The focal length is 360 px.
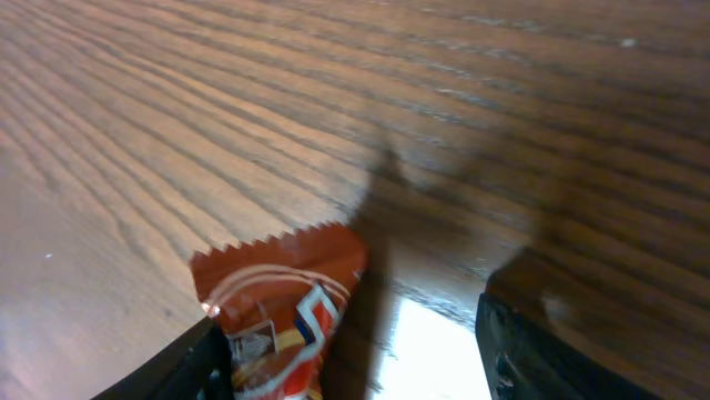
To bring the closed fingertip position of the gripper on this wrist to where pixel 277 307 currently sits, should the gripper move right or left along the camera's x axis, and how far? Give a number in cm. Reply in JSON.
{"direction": "left", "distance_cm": 1.7}

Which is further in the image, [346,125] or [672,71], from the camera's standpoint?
[346,125]

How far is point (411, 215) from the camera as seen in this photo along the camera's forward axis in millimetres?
104

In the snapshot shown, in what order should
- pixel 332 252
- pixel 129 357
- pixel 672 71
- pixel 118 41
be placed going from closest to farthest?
pixel 672 71 < pixel 332 252 < pixel 118 41 < pixel 129 357

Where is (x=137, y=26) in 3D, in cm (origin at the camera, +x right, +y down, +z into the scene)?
(-9.3, -7.5, 15.5)

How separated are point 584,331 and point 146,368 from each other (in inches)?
3.73

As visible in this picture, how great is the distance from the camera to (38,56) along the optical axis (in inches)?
7.93

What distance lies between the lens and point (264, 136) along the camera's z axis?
127mm

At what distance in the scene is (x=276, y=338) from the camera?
0.085 m

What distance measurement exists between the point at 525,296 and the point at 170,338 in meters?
0.162

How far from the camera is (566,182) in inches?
3.27

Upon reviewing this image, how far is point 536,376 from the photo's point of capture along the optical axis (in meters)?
0.068

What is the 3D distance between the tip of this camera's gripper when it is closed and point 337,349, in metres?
0.033

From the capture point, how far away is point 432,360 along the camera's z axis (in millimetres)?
106

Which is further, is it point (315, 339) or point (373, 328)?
point (373, 328)

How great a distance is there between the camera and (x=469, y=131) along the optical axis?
0.303 feet

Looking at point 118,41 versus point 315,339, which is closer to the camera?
point 315,339

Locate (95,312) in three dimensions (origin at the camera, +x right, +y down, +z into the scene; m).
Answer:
(-0.150, 0.067, 0.210)

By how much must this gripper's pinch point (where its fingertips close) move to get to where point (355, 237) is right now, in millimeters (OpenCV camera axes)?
(1, -23, 16)

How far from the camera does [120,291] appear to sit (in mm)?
192

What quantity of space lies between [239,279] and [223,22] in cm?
9.7

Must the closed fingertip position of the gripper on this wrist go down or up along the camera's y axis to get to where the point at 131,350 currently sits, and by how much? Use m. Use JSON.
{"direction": "down", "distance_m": 0.048}

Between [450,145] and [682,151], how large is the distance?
47 millimetres

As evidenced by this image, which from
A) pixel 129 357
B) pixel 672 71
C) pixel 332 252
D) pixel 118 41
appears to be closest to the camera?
pixel 672 71

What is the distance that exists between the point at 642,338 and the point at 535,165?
0.045 m

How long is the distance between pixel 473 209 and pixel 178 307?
14.2 cm

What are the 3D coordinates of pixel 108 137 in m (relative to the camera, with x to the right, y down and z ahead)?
(-0.121, -0.030, 0.178)
